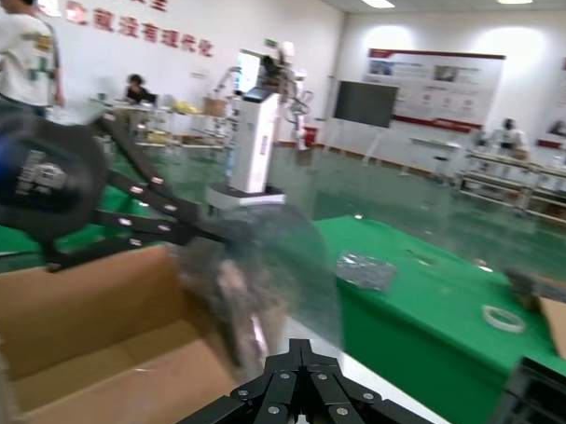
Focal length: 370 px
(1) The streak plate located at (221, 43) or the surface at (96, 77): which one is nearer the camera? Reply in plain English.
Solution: I don't see the streak plate anywhere in the frame.
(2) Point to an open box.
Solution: (91, 335)
